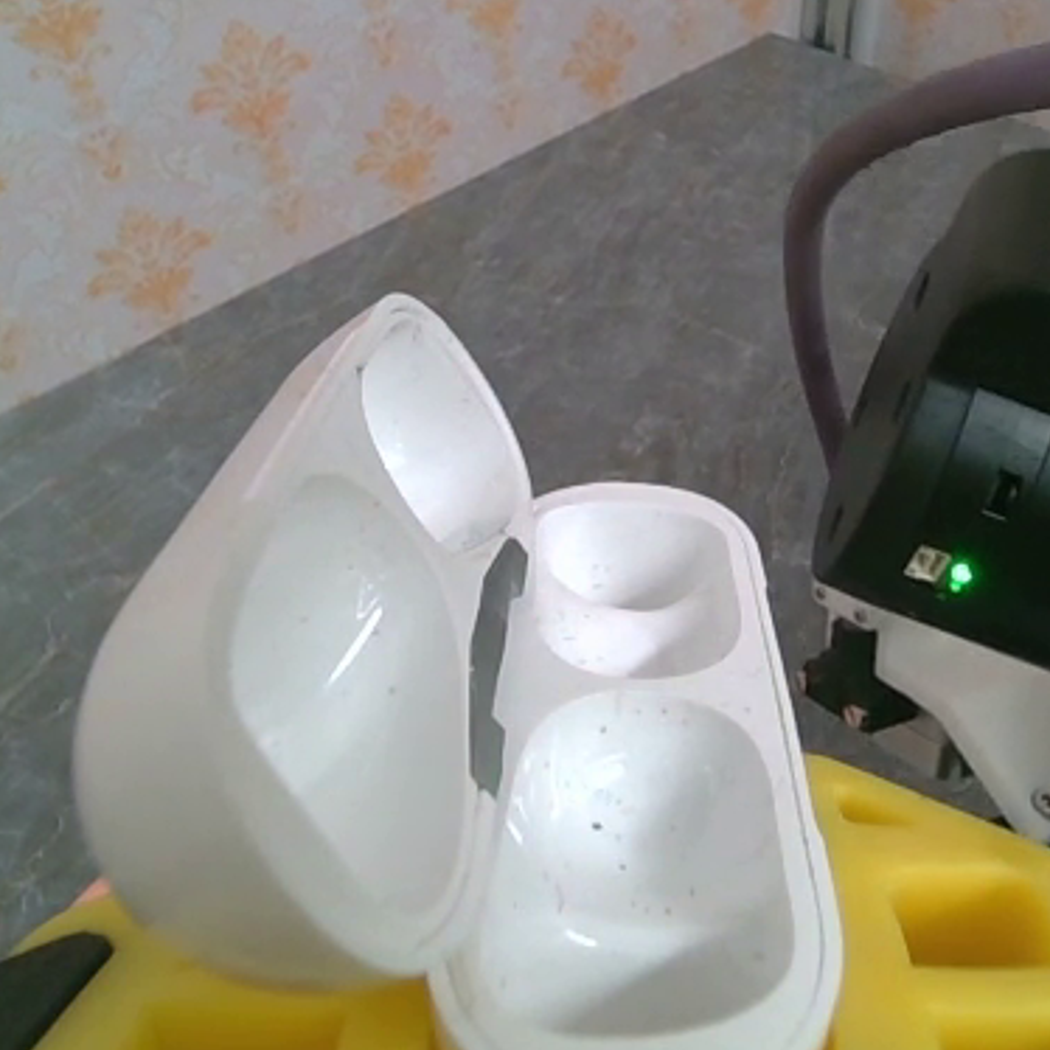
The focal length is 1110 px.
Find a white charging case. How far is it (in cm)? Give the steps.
Pixel: (366, 765)
Opposite edges: (172, 539), (837, 989)
Size in the image = √((837 − 172)² + (989 − 539)²) = 803 px
Real size ≈ 4.6 cm
Distance = focal length × real size ÷ size in the image = 1110 × 4.6 ÷ 803 = 6.4 cm
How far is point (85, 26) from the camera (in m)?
0.436
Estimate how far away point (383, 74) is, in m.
0.546
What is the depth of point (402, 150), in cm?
57.6
